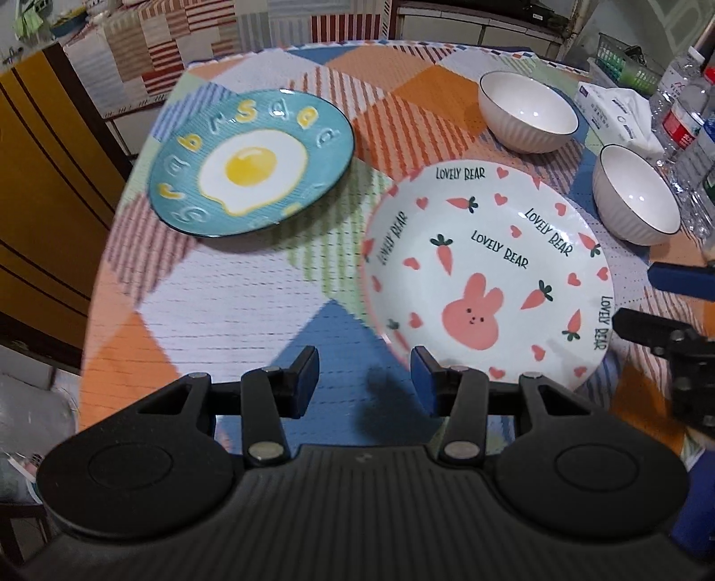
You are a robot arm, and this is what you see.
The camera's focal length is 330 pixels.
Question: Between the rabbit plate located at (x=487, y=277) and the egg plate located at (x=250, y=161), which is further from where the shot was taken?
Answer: egg plate

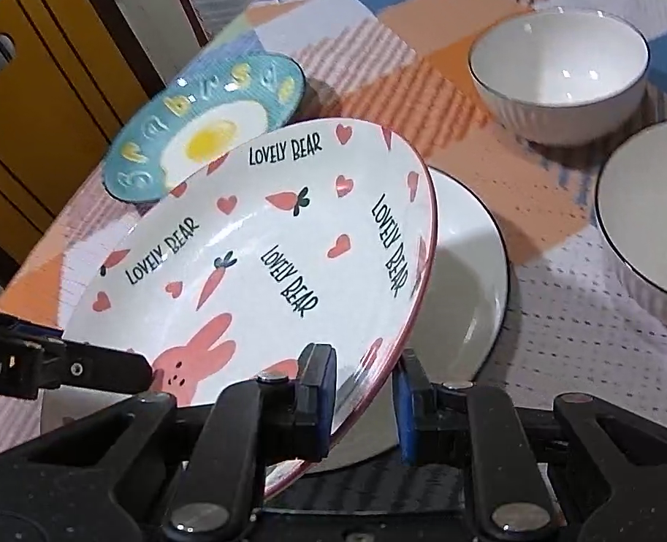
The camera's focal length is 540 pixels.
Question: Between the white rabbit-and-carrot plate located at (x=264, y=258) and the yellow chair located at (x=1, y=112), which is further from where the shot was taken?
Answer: yellow chair

